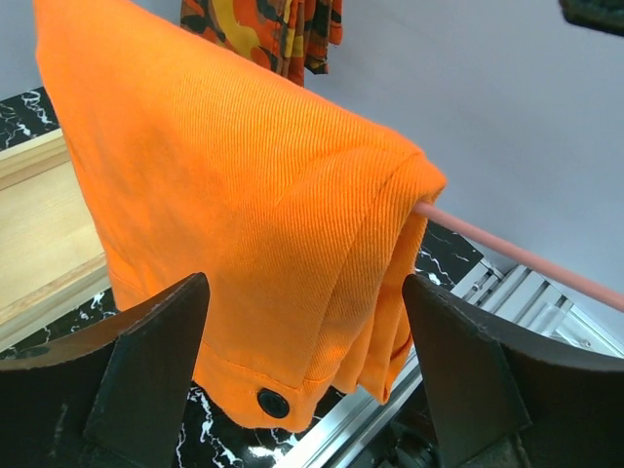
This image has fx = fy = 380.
- For this image, determine the depth of the point at (296, 101).
(A) 0.217 meters
(B) 0.141 meters
- B
- Is the point at (40, 364) further away from the camera than the point at (137, 424)?
(A) No
(B) Yes
- A
- Out of the point at (416, 82) and the point at (348, 401), which one is the farther away?
(A) the point at (416, 82)
(B) the point at (348, 401)
- A
- How far is the point at (348, 401) away from the point at (519, 69)?
(A) 1.302 meters
(B) 0.748 meters
(C) 0.430 meters
(D) 2.267 meters
- C
- Give the depth of the point at (359, 409) relative to the camera.
(A) 0.911 meters
(B) 0.438 meters
- B
- What's the depth of the point at (519, 69) in this frame?
(A) 3.505 meters
(B) 0.431 meters
(C) 0.866 meters
(D) 1.742 meters
- B
- Tell me the distance between the point at (40, 364) and the point at (296, 101).
(A) 0.046 meters
(B) 0.178 meters
(C) 0.072 meters
(D) 0.113 meters
- D
